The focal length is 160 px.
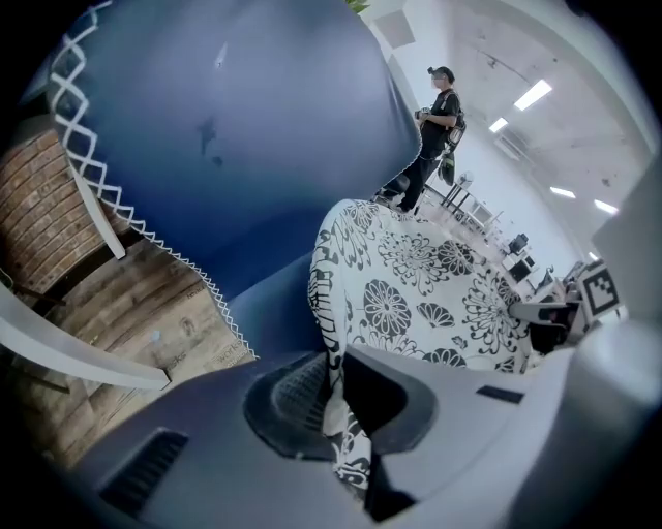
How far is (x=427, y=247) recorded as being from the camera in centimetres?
22.8

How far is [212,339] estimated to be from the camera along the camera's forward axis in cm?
53.0

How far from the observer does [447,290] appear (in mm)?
203

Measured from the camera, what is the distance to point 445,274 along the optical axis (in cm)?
21.4
